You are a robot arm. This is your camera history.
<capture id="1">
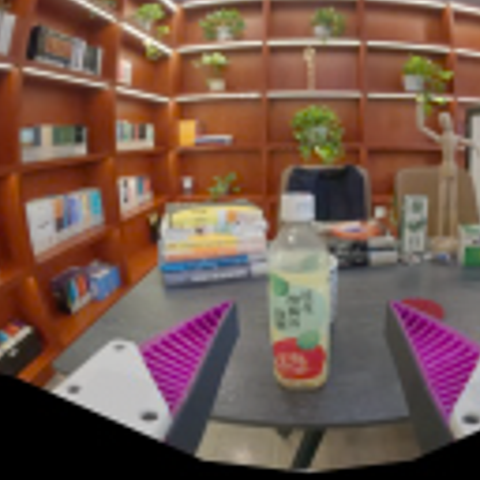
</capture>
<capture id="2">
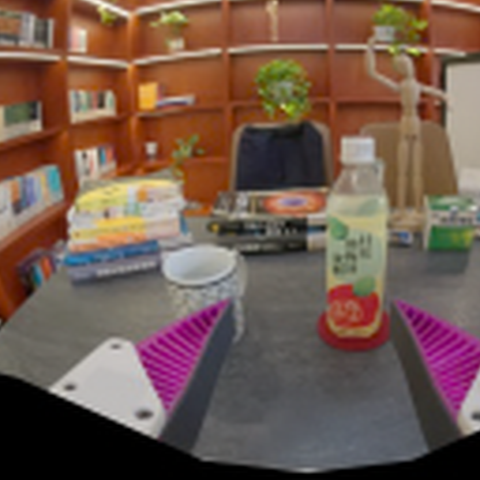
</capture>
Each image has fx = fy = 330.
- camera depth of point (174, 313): 0.43m
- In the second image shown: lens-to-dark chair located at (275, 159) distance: 1.14m
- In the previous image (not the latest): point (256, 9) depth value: 2.36m
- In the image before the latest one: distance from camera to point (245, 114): 2.73m
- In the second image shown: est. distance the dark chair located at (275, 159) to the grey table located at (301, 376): 0.94m
